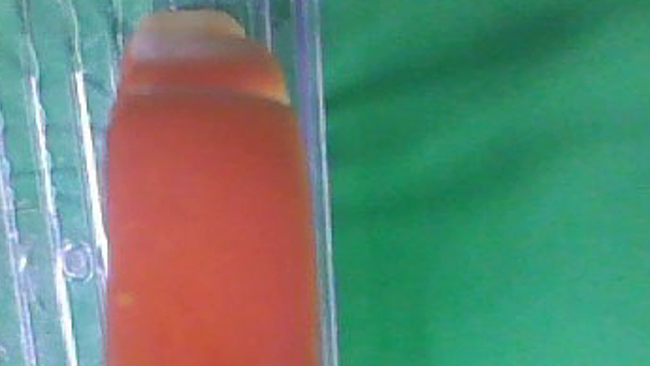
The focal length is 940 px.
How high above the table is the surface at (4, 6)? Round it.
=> It's 0 cm up.
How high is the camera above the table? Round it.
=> It's 21 cm up.
